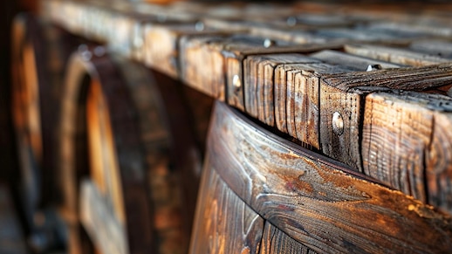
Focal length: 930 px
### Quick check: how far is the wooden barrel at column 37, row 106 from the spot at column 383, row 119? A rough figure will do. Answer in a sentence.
My estimate is 185 centimeters.

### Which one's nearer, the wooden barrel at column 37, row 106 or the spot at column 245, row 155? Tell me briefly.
The spot at column 245, row 155, it seems.

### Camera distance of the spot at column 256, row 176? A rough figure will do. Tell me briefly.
About 99 centimeters.

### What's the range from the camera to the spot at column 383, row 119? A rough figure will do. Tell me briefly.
Roughly 81 centimeters from the viewpoint.

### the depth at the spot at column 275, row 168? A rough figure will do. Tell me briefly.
About 96 centimeters from the camera.

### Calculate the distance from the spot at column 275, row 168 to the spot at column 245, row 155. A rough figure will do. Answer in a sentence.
I get 6 centimeters.

